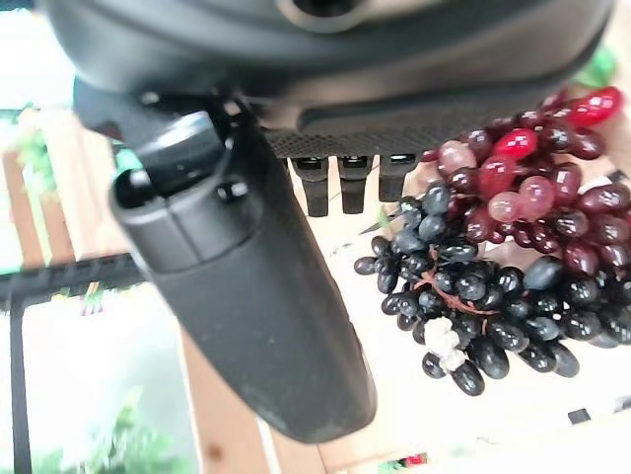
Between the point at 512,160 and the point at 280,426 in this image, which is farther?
the point at 512,160

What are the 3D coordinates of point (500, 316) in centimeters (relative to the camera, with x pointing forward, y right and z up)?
(20.4, 12.7, -5.0)

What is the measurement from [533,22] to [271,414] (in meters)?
0.111

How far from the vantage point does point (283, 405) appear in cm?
9.3

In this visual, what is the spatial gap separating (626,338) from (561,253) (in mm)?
58

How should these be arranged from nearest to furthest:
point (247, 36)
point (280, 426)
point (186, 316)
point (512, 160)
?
1. point (247, 36)
2. point (186, 316)
3. point (280, 426)
4. point (512, 160)

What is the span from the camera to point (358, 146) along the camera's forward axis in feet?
0.252

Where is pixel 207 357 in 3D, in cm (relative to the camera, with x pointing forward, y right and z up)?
(7.7, -2.8, -2.9)

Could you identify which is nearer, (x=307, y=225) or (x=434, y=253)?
(x=307, y=225)

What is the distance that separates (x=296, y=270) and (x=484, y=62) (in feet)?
0.171

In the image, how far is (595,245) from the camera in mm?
182

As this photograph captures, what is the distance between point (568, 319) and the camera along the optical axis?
0.182 meters

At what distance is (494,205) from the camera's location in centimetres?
17.9

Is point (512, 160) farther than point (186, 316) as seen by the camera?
Yes

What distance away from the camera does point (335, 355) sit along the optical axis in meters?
0.089

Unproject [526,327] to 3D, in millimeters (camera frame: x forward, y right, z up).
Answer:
(194, 139, -54)

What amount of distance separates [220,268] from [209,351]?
2.7 centimetres

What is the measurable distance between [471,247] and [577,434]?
5.81 inches

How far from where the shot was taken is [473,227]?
0.643 ft

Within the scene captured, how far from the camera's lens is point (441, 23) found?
0.042 metres

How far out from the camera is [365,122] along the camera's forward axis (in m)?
0.061

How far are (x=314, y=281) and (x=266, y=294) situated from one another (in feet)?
0.047

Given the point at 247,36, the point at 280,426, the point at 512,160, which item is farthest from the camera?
the point at 512,160
